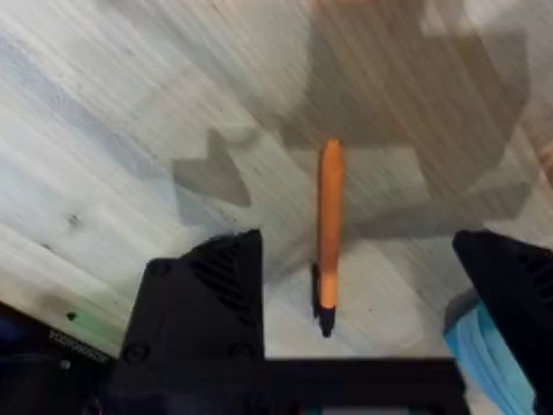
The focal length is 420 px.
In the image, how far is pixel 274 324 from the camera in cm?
27.9

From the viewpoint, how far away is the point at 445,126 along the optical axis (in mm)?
194

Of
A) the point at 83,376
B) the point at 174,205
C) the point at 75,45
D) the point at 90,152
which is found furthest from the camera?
the point at 83,376

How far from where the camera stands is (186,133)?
18.9 centimetres

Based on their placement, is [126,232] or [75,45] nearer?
[75,45]

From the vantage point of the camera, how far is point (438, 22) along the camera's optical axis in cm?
16.6

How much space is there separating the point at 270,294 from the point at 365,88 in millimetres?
139

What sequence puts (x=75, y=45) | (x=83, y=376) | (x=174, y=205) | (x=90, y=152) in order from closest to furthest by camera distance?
1. (x=75, y=45)
2. (x=90, y=152)
3. (x=174, y=205)
4. (x=83, y=376)

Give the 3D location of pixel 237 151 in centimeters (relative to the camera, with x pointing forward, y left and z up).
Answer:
(19.6, 1.8, 2.6)

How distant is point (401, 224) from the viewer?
230 mm

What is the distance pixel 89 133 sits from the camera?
186 mm

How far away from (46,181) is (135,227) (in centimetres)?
4.8

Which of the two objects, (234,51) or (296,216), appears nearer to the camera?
(234,51)

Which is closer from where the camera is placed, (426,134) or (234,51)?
(234,51)

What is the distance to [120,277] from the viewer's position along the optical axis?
0.244m

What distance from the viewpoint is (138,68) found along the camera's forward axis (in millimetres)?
170

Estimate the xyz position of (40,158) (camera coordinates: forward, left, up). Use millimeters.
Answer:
(192, 109, 23)

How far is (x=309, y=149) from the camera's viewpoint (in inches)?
7.78

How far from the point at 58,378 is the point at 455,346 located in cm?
25.8

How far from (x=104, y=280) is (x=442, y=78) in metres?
0.208

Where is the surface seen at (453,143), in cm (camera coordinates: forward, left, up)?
(20.0, -8.3, 3.0)

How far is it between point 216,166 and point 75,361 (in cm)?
17.8

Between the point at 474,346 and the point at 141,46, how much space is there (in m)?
0.236
